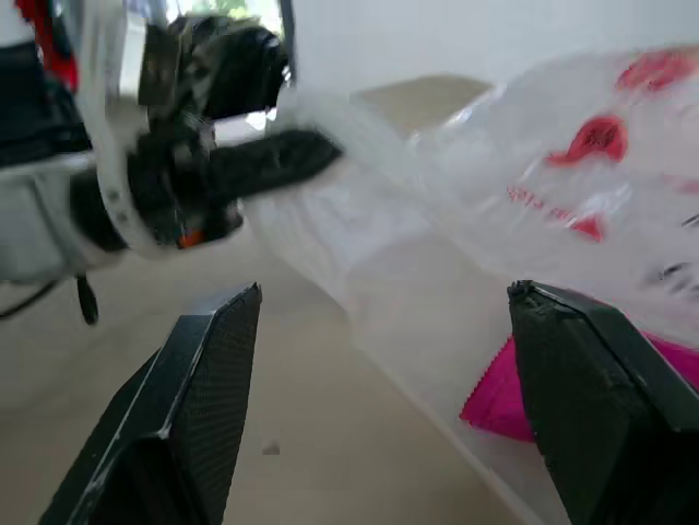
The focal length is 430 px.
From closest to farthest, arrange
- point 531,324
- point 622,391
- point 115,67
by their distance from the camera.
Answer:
point 622,391 → point 531,324 → point 115,67

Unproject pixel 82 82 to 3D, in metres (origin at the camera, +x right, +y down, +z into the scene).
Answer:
(-0.114, -0.078, 0.186)

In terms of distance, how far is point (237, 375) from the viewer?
82mm

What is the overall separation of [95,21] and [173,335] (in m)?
0.170

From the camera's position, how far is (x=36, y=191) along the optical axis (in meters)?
0.204

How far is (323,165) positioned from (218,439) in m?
0.160

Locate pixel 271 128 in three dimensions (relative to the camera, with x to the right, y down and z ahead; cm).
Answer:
(-3.6, -6.6, 21.4)

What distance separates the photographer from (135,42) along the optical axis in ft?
0.602

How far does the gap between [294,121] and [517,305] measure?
150mm

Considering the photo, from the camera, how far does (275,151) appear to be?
0.206m

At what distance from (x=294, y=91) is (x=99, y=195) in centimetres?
10.7

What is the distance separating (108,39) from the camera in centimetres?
17.9

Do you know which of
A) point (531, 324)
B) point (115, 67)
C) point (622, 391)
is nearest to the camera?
point (622, 391)

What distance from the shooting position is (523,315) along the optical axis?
9.1 centimetres

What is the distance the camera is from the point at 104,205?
0.207 metres

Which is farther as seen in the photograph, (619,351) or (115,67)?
(115,67)

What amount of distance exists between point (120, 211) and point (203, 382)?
16.1cm

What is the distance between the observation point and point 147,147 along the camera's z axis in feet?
0.659

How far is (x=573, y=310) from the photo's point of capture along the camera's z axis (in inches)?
2.92

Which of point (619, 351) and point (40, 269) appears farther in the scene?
point (40, 269)

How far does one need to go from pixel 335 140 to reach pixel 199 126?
68 mm

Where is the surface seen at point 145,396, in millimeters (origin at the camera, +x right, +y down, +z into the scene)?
(-28, 19, 61)
